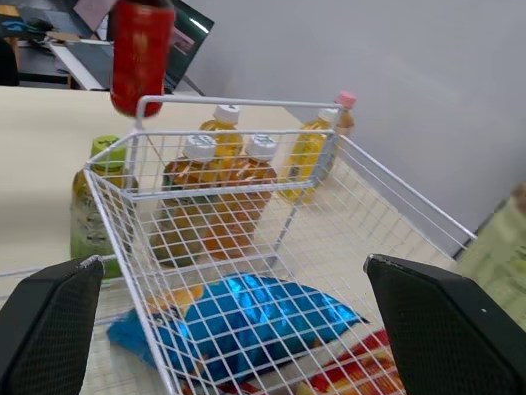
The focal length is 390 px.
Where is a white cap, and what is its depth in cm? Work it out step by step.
Location: (200, 146)
Opposite edges: (183, 147), (214, 149)
Size in pixels = √((214 - 183)² + (149 - 147)²) = 31 px
Real size ≈ 2.8 cm
Depth = focal length · real size / size in pixels = 390 · 2.8 / 31 = 35.2 cm
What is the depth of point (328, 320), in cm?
29.9
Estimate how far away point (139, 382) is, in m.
0.322
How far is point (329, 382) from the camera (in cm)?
27.4
